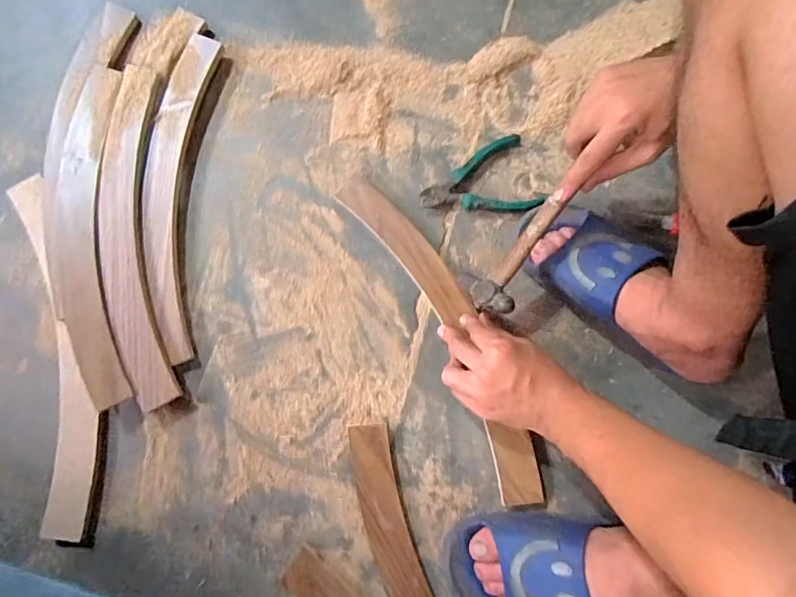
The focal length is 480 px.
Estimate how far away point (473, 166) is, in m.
0.611
